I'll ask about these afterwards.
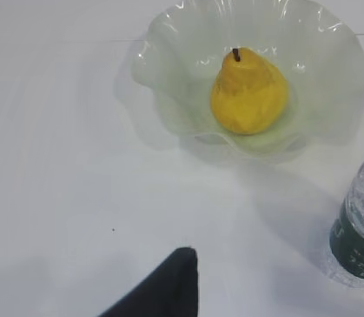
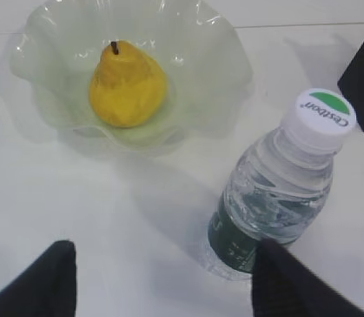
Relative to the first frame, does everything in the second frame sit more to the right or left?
left
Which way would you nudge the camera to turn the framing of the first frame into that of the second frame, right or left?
right
